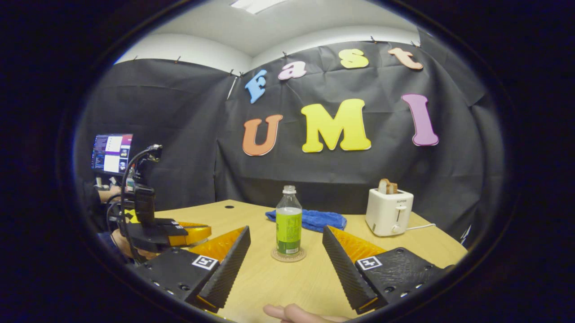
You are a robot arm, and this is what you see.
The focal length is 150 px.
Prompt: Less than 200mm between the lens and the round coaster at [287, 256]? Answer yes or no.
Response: no

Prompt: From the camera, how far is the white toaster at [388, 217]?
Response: 336mm

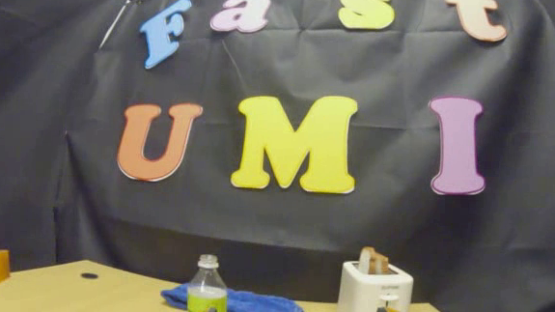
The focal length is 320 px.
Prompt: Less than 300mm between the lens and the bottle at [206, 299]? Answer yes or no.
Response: no

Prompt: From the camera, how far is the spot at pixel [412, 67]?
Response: 897mm

